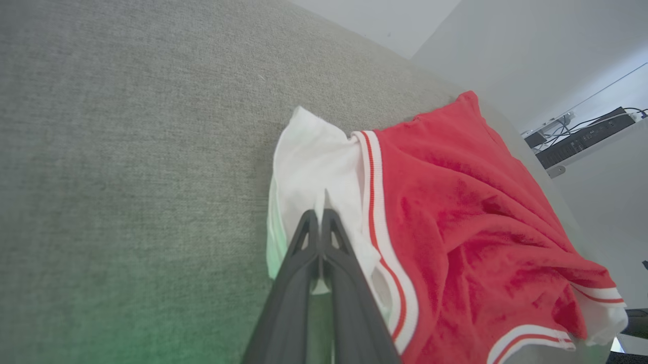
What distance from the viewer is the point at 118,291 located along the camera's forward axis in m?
0.082

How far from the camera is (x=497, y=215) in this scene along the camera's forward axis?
20.6cm

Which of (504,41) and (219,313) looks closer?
(219,313)

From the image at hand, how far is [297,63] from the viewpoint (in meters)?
0.189

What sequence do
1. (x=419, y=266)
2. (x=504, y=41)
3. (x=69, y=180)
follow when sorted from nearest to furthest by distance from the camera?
1. (x=69, y=180)
2. (x=419, y=266)
3. (x=504, y=41)

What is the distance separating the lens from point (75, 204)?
0.085 metres

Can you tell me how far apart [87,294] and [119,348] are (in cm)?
2.0

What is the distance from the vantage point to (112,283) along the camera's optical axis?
82 mm

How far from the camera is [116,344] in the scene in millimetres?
76

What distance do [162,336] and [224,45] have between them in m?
0.163

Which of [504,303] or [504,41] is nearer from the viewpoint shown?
[504,303]

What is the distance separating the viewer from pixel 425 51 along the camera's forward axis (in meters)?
0.667

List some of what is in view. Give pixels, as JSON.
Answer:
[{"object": "white sleeve", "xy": [313, 162]}]

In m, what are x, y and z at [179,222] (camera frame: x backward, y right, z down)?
(-0.100, -0.059, 0.012)

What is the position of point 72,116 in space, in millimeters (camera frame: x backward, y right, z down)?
(-96, -103, -31)

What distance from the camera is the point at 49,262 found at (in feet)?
0.249

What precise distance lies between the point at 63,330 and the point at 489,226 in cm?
24.9

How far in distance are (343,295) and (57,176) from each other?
0.109 metres
